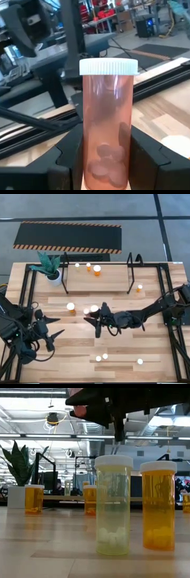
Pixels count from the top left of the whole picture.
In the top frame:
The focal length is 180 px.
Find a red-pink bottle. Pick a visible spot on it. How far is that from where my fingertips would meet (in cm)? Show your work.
Where the fingertips would meet: at (102, 131), depth ≈ 10.9 cm
Red-pink bottle: at (107, 137), depth ≈ 7.9 cm
Forward = object depth - fingertip depth = 7.9 - 10.9 = -3.0 cm
Right of the fingertips ≈ -0.1 cm
Down from the fingertips ≈ -0.2 cm
Distance = sqrt(forward^2 + right^2 + down^2) = sqrt((-3.0)^2 + (-0.1)^2 + (-0.2)^2) = 3.0 cm
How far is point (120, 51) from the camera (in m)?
4.363
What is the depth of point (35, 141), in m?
0.504
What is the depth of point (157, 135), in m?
0.385
